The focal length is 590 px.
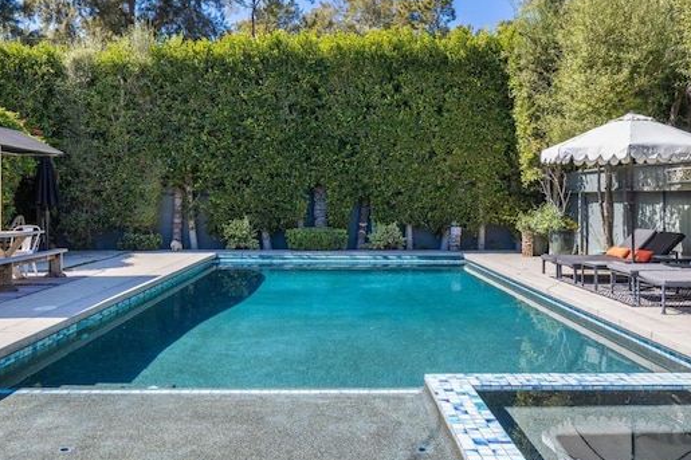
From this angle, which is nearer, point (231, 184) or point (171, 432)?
point (171, 432)

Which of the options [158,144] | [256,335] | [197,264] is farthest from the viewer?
[158,144]

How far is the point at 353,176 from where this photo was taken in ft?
44.3

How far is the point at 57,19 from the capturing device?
21215 millimetres

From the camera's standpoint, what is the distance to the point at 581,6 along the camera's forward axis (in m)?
9.94

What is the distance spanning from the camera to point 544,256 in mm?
8798

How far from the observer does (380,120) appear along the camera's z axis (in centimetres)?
1347

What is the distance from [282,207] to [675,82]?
8204 mm

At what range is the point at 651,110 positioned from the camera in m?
9.81

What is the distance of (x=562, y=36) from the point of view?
10.7 m

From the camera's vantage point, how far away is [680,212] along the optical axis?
8.82 m

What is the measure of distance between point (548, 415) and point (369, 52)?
11.1 metres

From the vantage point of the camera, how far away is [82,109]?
13181mm

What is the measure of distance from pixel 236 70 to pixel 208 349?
9254mm

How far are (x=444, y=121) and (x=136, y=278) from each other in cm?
786

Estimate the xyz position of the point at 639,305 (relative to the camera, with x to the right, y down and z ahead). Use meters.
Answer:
(3.11, 0.79, 6.16)

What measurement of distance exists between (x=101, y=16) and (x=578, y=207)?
17860 mm

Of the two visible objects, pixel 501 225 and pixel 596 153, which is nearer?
pixel 596 153

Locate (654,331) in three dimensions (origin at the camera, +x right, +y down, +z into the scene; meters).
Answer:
(2.60, 0.86, 4.91)

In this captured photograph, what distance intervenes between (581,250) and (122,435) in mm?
10273

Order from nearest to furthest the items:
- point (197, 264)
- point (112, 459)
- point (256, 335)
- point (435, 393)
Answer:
point (112, 459)
point (435, 393)
point (256, 335)
point (197, 264)

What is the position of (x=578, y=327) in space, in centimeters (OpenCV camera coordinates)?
(245, 103, 612)

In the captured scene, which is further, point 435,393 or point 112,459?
point 435,393
